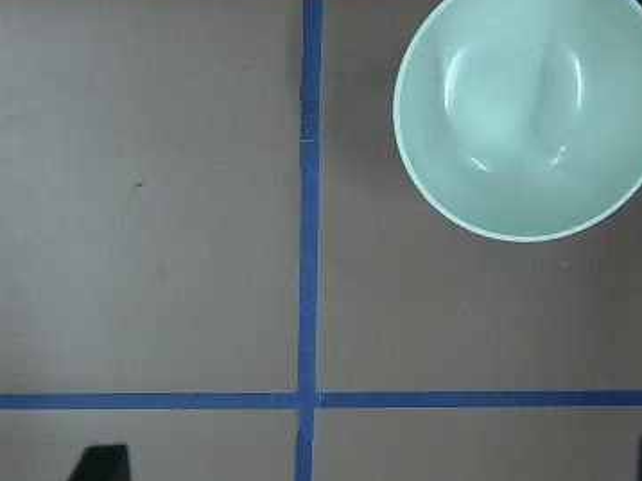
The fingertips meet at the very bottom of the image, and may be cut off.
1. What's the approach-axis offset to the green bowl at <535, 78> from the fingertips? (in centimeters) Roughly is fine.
30 centimeters.
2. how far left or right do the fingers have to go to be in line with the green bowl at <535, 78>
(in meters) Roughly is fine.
0.10 meters right.
